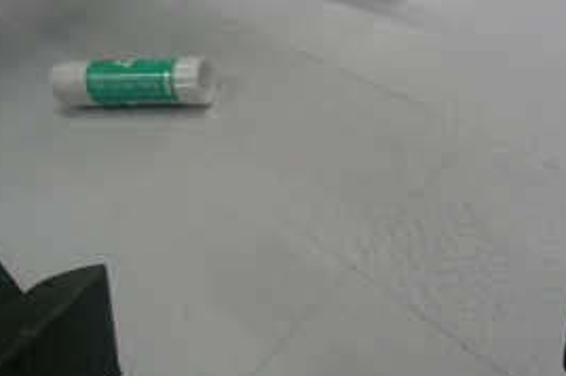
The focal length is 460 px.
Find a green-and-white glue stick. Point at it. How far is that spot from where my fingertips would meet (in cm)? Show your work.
Where the fingertips would meet: at (333, 279), depth: about 11.2 cm
Green-and-white glue stick: at (134, 83), depth: about 25.5 cm
Ahead = object depth - fingertip depth = 25.5 - 11.2 = 14.3 cm
Right of the fingertips: about -9.9 cm
Down from the fingertips: about -10.1 cm
Straight-line distance = sqrt(ahead^2 + right^2 + down^2) = sqrt(14.3^2 + (-9.9)^2 + (-10.1)^2) = 20.1 cm
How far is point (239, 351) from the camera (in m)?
0.188
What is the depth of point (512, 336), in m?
0.170
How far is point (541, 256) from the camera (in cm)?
18.3
